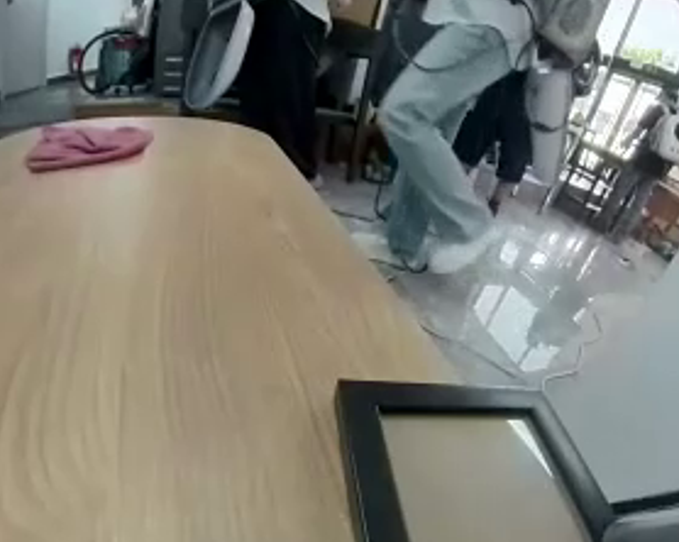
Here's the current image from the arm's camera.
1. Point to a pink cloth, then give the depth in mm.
column 89, row 147, 429 mm
